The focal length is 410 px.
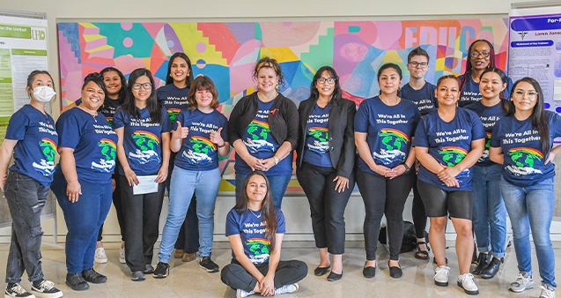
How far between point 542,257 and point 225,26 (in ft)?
10.0

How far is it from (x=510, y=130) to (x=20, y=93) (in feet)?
12.2

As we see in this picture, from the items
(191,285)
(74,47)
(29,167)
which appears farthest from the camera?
(74,47)

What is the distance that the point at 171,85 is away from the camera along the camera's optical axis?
3.34 meters

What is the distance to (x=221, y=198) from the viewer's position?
393 cm

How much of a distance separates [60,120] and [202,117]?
0.93m

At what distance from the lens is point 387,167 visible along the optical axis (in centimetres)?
292

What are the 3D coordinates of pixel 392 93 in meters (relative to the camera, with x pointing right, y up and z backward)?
(0.80, 0.39, -2.95)

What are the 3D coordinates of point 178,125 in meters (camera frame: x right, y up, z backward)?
(-0.74, 0.17, -3.02)

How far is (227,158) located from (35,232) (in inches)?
68.1

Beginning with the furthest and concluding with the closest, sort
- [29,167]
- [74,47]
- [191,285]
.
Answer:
1. [74,47]
2. [191,285]
3. [29,167]

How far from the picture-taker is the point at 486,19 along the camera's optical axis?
3793 millimetres

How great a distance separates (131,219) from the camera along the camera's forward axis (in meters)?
2.92

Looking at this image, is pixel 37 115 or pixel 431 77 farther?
pixel 431 77

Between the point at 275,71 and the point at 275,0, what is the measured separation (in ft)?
3.67

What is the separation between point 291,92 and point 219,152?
3.67ft

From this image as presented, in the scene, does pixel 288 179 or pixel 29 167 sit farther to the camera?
pixel 288 179

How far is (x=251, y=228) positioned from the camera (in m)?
2.75

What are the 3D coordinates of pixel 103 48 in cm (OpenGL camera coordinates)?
(-161, 91, -377)

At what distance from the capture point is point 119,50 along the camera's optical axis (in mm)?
3779

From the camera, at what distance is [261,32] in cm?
379

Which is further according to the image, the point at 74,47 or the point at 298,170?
the point at 74,47

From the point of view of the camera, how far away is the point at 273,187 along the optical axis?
305 centimetres
